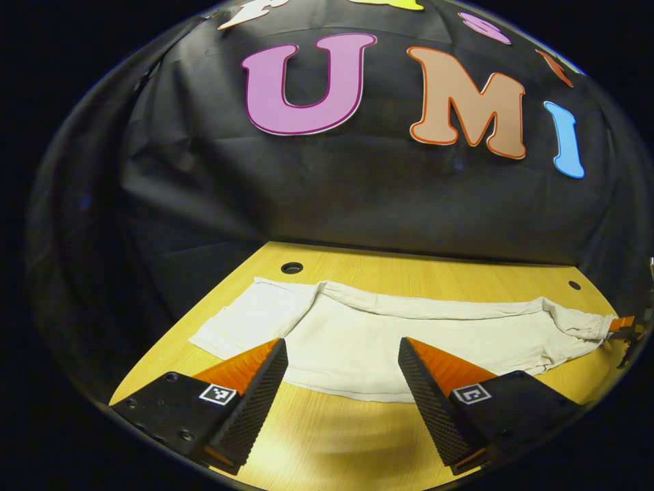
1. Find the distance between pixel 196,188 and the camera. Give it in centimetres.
50.5 cm
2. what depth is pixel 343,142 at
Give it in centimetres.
40.7 cm
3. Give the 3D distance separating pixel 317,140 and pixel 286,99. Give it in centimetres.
13.5 cm
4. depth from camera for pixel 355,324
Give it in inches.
11.6 in
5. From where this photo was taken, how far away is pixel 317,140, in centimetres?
41.4 cm
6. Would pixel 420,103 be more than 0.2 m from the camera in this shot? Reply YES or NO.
YES
